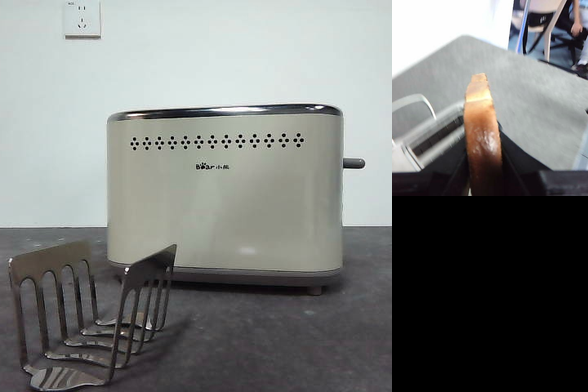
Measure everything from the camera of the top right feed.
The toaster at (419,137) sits 16.1 inches from the camera.
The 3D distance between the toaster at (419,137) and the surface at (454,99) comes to 13.1 inches.
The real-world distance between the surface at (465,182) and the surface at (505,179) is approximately 0.9 inches.
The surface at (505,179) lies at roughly 3.9 inches from the camera.
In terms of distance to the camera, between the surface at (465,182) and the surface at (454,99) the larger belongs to the surface at (454,99).
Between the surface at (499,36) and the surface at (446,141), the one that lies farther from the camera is the surface at (499,36).
